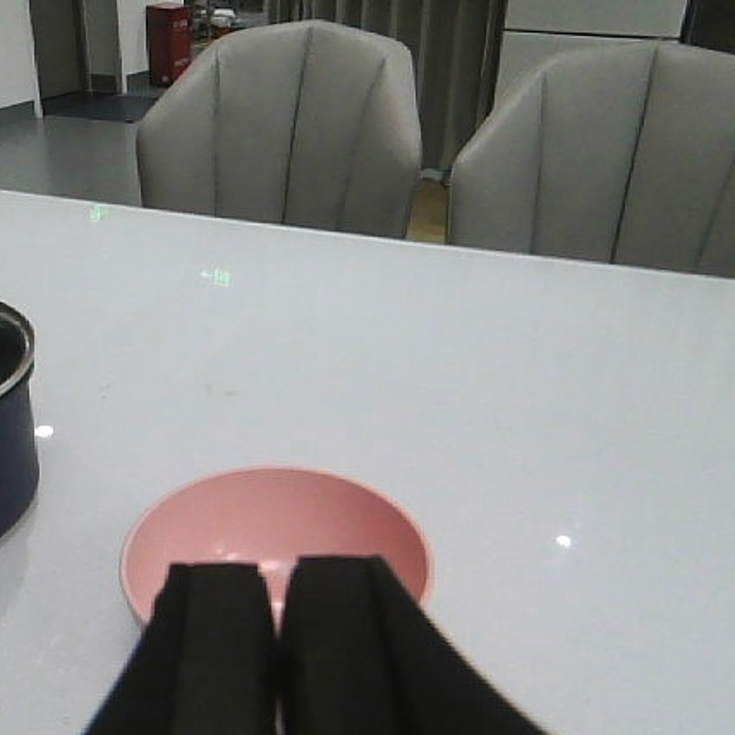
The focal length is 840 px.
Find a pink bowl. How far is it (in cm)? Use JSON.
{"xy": [268, 516], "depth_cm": 42.9}
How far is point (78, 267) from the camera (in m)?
0.851
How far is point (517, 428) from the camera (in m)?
0.580
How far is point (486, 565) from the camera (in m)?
0.452
